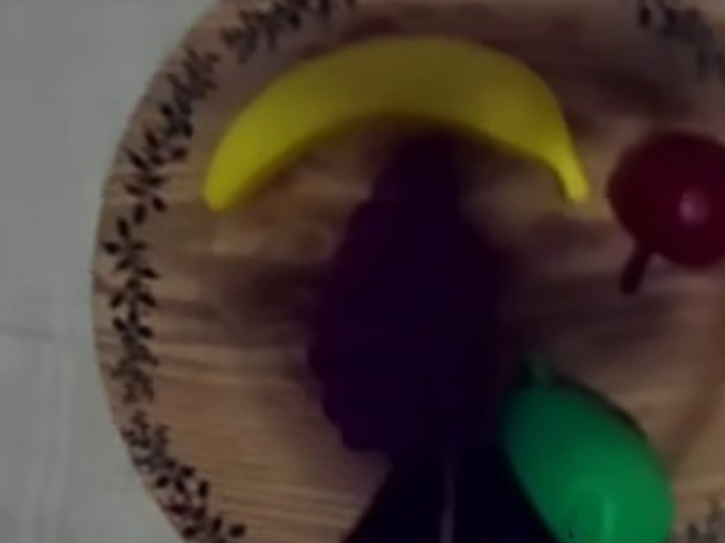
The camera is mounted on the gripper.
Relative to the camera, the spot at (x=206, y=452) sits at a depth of 36.7 centimeters.
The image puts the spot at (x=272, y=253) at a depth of 36.0 centimeters.
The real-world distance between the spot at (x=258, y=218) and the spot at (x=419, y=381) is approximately 9.9 centimeters.
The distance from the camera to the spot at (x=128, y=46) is 38.0 centimeters.
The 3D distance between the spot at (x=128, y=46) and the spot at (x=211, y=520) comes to 20.2 centimeters.
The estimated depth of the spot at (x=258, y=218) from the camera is 36.0 centimeters.
